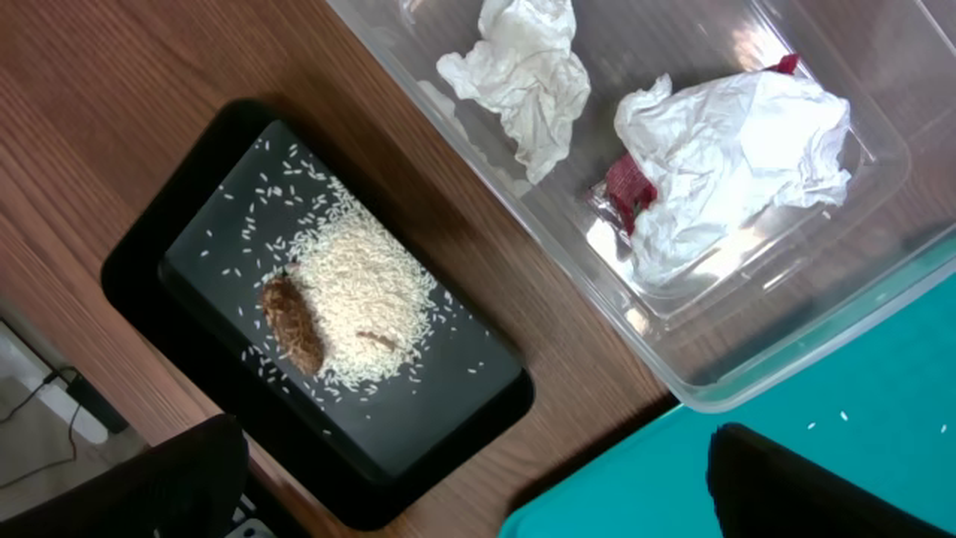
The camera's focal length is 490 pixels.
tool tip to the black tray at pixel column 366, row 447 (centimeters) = 31.8
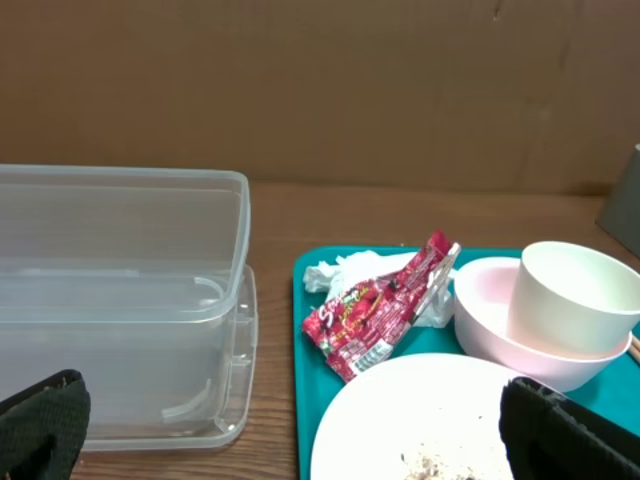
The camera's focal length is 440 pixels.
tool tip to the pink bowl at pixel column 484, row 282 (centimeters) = 30.8
